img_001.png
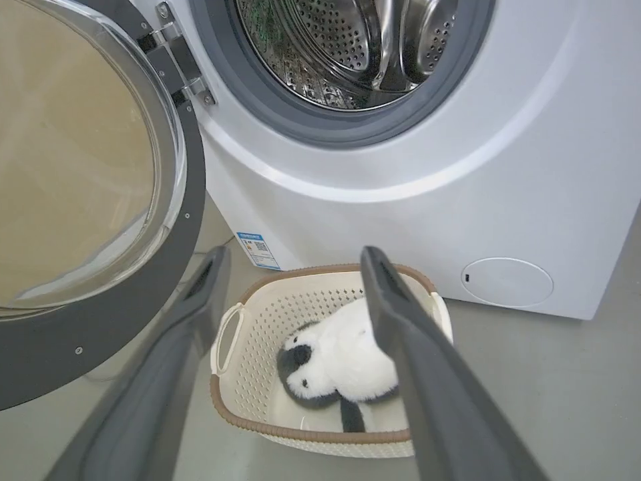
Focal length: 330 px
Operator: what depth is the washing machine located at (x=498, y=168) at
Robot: About 0.371 meters.
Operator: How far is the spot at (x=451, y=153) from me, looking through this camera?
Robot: About 0.399 meters.
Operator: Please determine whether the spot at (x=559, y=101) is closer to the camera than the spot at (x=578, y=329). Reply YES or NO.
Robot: YES.
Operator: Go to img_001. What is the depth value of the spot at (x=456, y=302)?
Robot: About 0.595 meters.
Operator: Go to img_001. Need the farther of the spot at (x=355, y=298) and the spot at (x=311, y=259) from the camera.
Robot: The spot at (x=311, y=259).
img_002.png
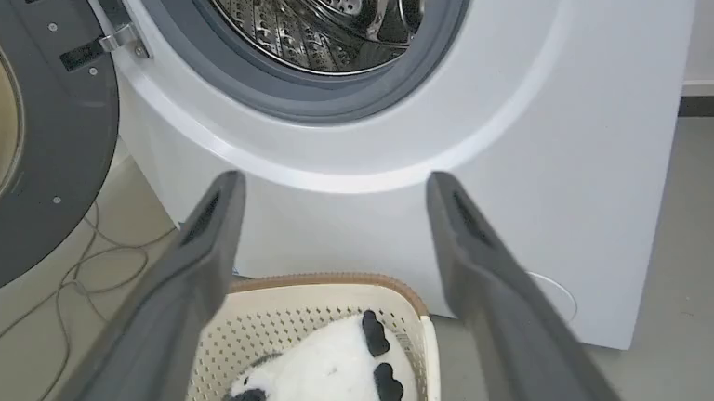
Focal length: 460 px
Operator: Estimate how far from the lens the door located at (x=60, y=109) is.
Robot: About 0.449 meters.
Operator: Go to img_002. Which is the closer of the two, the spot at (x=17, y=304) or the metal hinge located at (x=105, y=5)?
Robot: The metal hinge located at (x=105, y=5).
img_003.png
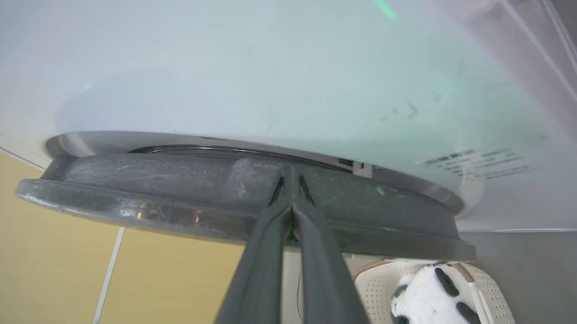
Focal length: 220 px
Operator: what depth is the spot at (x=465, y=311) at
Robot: About 0.357 meters.
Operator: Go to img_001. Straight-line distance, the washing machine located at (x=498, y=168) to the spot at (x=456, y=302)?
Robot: About 0.295 meters.
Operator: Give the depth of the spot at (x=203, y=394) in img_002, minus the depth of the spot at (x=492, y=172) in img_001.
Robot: 0.170 meters.
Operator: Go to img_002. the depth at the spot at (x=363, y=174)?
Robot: About 0.500 meters.
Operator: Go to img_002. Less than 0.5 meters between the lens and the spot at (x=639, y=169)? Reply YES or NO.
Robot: YES.
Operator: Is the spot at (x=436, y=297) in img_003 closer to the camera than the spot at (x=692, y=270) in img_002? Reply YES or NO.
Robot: YES.
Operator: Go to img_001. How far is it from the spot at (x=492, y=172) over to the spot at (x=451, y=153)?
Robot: About 0.049 meters.
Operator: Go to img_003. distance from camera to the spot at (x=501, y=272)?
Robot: About 0.409 meters.
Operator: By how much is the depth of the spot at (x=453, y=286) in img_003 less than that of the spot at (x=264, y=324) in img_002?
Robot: 0.200 meters.
